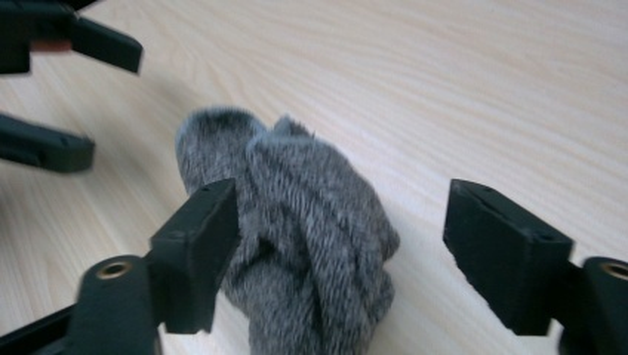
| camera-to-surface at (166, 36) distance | 34.6 cm |
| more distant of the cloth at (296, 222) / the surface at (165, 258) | The cloth at (296, 222) |
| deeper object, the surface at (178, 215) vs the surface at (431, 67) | The surface at (431, 67) |
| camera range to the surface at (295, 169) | 14.9 cm |
